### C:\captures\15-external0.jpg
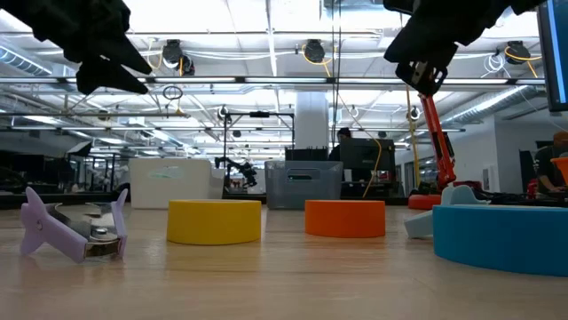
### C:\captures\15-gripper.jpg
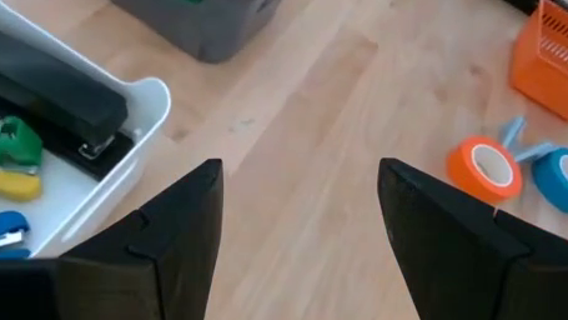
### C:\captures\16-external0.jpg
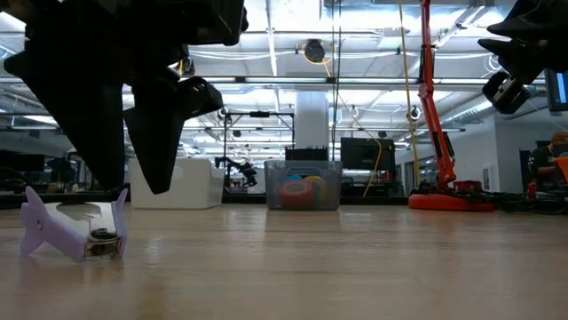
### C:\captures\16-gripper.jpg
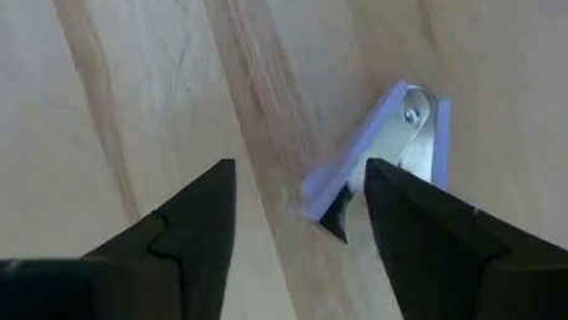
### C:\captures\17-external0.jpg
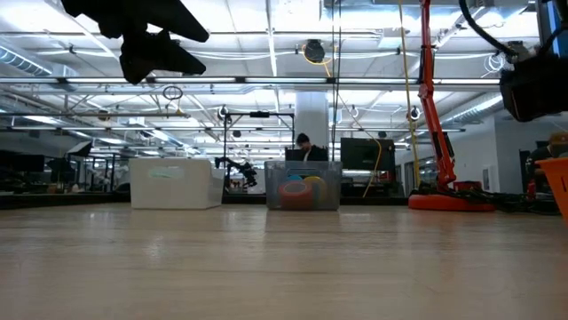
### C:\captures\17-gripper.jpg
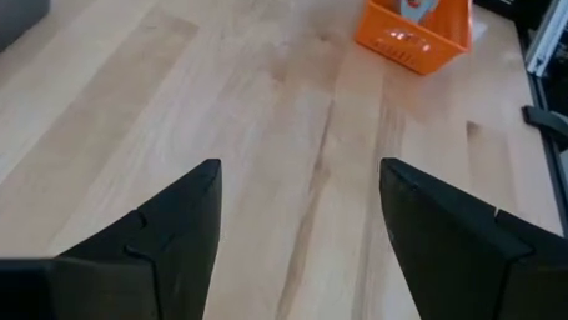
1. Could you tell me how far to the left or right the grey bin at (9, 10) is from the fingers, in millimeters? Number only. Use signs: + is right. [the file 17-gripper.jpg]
-190
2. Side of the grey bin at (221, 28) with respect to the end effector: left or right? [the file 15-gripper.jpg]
left
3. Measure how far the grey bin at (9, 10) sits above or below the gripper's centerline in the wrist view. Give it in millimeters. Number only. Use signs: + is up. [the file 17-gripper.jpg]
+19
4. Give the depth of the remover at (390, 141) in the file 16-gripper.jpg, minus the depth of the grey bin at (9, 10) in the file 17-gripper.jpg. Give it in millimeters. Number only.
-162
